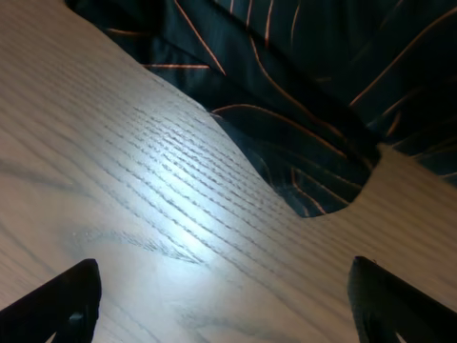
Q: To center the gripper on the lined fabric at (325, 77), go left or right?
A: From what I can see, right.
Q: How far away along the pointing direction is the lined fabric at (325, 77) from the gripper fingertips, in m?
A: Approximately 0.072 m.
